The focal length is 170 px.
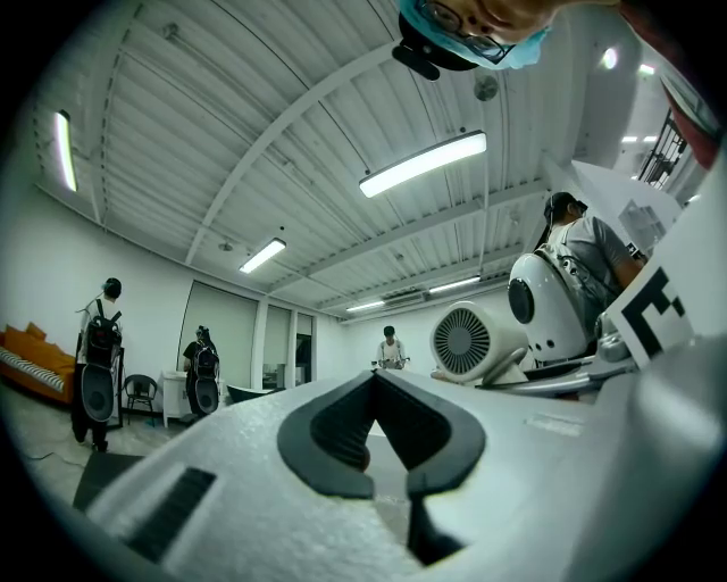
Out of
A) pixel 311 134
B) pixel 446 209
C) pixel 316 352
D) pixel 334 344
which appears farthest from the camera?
pixel 334 344

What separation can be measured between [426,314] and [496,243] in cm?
258.7

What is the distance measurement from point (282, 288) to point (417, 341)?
378.1cm

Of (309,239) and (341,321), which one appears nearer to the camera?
(309,239)

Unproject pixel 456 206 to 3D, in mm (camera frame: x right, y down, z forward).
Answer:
(1198, -1119, 2063)

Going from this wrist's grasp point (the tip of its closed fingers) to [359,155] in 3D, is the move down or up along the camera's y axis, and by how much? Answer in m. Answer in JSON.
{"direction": "up", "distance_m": 1.363}

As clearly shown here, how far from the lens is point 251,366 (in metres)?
3.26

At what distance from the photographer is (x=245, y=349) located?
129.19 inches

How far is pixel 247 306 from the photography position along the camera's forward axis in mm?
3550

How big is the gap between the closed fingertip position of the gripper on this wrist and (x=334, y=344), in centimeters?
560.5

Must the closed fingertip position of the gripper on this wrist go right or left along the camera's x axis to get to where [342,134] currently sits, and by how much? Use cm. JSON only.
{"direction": "left", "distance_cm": 24.1}

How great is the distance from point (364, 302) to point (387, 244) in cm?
256.0

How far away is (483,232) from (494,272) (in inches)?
82.19

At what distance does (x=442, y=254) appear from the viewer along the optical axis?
3.14 m

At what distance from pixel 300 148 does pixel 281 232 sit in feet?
4.27

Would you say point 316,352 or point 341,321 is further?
point 341,321

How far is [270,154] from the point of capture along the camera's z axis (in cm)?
127.7

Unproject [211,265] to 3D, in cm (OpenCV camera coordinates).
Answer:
(-315.2, -45.8, 273.2)

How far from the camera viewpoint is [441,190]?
185.0 centimetres

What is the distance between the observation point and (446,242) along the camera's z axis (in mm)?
2808

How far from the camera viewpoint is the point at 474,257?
10.760 feet

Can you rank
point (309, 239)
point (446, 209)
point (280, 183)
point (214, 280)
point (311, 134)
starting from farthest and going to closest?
point (214, 280), point (309, 239), point (446, 209), point (280, 183), point (311, 134)

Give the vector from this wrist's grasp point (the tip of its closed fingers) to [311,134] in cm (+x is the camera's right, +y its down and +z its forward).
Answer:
(-51.6, -143.7, 108.4)

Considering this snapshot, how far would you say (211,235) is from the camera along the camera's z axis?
82.17 inches

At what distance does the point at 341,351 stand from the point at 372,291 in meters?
2.55

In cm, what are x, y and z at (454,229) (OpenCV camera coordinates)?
(138.7, -94.8, 249.5)

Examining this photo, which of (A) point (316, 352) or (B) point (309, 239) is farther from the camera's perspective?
(A) point (316, 352)
